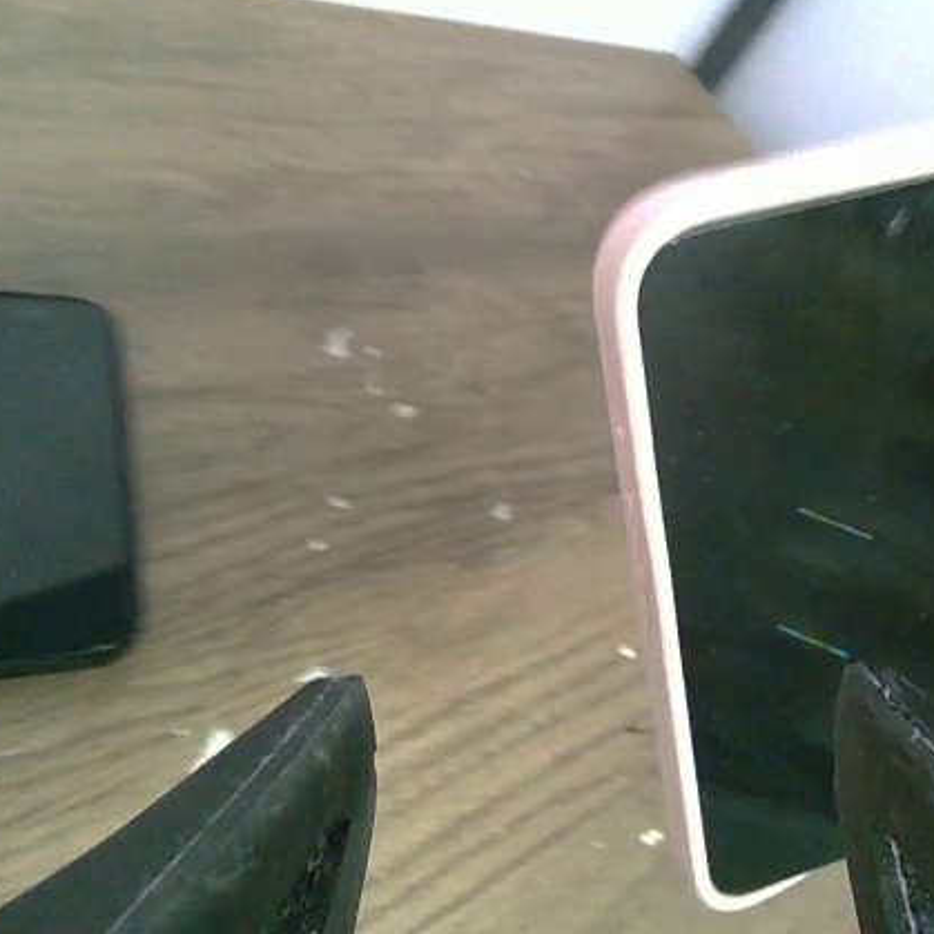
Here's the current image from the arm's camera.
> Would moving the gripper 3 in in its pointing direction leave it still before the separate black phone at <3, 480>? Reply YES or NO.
YES
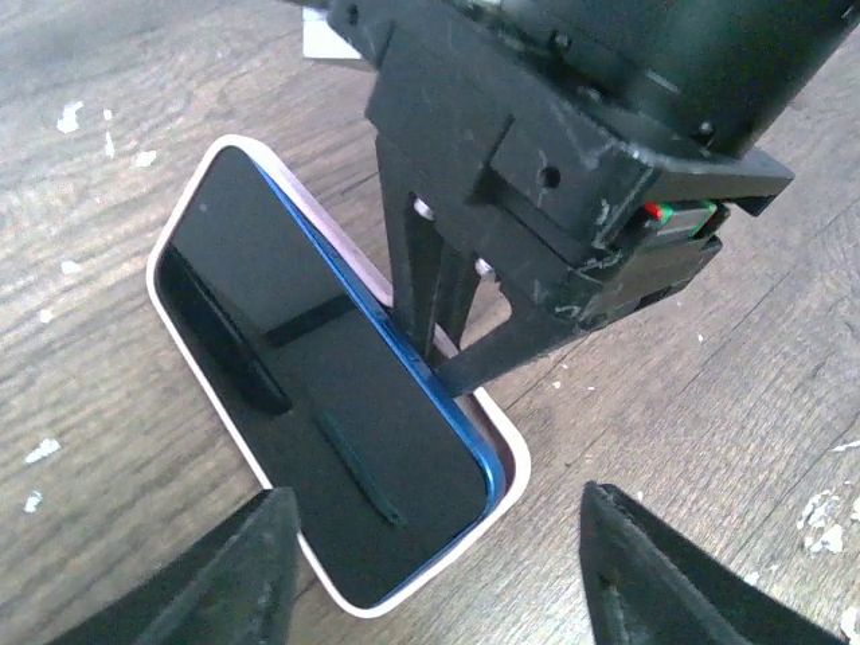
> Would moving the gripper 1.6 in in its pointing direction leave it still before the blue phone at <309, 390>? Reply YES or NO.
YES
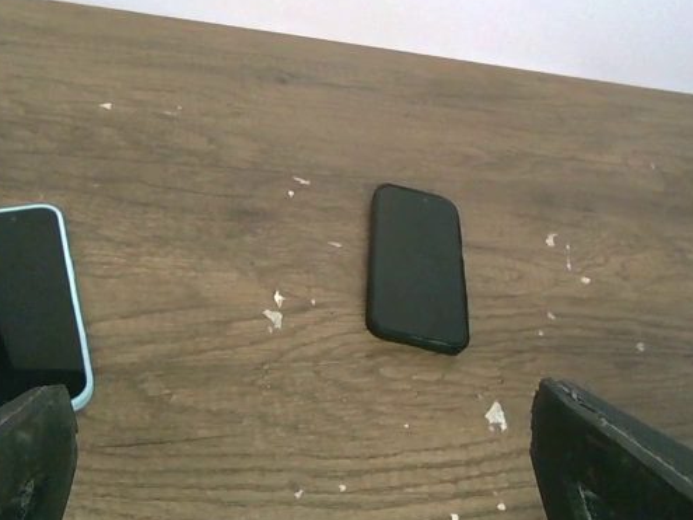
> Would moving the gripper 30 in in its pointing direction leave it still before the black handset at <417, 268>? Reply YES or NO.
NO
